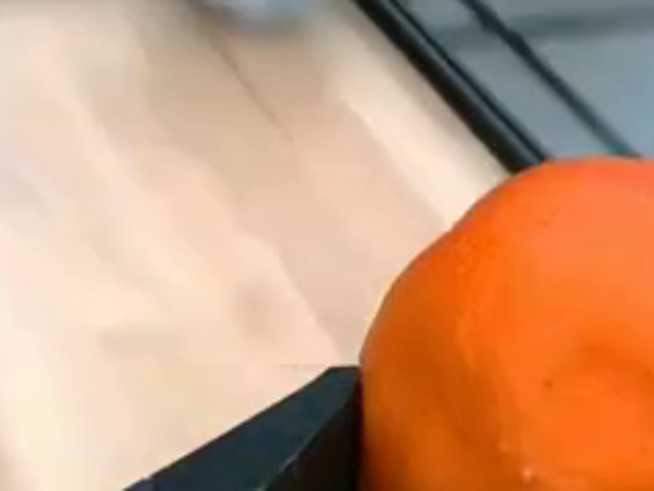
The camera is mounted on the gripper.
How far does the spot at (x=448, y=464) lie from the point of view of this shot? Roughly is fine. It's 9 cm away.
How far does the spot at (x=575, y=434) lie from the point of view of this shot? Roughly is fine. It's 8 cm away.
How far does the spot at (x=393, y=489) lie from the point of view of this shot? Roughly is fine. It's 9 cm away.
How far does the spot at (x=285, y=125) lie from the point of view of this shot? Roughly is fine. It's 54 cm away.
